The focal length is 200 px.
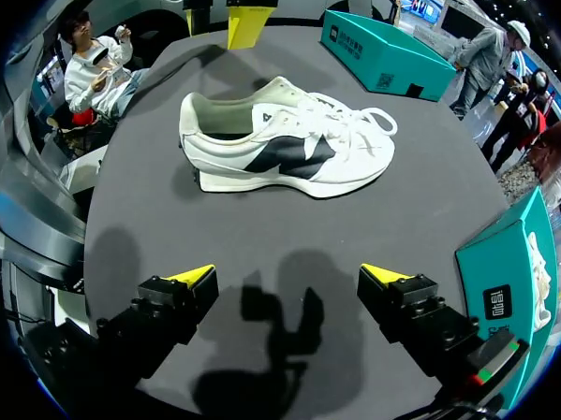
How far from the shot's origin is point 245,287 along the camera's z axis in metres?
0.214

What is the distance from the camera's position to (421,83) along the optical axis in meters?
0.345

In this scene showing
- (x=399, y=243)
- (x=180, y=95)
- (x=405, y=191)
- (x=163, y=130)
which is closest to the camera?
(x=399, y=243)

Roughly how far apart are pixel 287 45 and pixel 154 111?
1.531 ft

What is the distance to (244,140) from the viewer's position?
0.626 feet

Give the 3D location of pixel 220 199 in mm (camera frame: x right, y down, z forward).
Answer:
(-81, -13, 258)

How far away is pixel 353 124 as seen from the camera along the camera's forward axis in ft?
0.720

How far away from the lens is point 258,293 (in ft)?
0.697

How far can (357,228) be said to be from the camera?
9.70 inches

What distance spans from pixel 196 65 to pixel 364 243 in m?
0.612

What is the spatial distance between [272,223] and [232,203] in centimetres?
5.9

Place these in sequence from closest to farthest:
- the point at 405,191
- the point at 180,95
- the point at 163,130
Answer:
the point at 405,191
the point at 163,130
the point at 180,95

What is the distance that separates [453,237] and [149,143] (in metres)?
0.571

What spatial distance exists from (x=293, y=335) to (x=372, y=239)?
0.155m

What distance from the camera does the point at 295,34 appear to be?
551 mm

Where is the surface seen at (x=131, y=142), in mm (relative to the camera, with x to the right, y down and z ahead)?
(-302, -129, 300)

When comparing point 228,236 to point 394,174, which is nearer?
point 228,236

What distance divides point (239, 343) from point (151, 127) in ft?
1.328

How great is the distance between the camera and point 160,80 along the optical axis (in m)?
0.394

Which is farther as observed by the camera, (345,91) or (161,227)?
(345,91)

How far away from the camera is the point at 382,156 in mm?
245

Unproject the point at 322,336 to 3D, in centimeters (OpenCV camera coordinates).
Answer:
(4.7, 14.7, 19.2)
